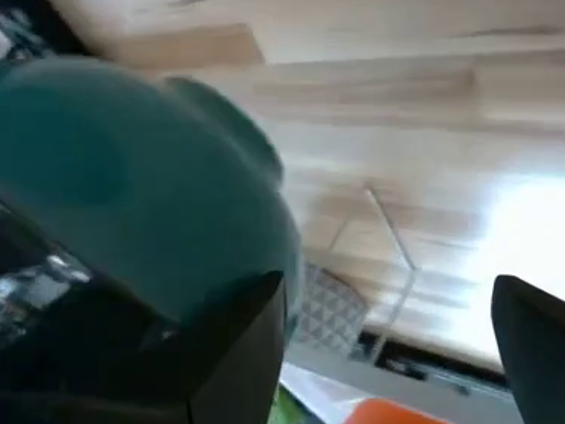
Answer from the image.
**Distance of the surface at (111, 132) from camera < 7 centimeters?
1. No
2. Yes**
1

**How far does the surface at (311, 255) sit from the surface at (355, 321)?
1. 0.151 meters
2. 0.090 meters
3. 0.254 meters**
2

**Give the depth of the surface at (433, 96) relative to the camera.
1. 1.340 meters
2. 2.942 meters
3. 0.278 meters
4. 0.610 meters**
3

